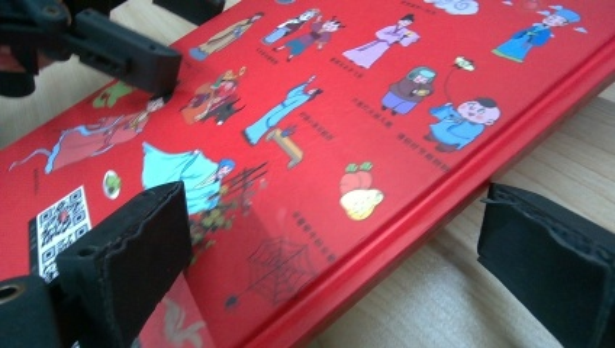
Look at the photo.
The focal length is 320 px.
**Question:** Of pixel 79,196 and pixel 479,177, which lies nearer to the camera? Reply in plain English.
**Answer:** Pixel 479,177, I think.

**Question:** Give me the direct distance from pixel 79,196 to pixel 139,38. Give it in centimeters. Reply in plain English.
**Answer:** Roughly 6.5cm.

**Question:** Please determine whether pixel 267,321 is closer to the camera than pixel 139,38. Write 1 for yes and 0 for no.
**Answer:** 1

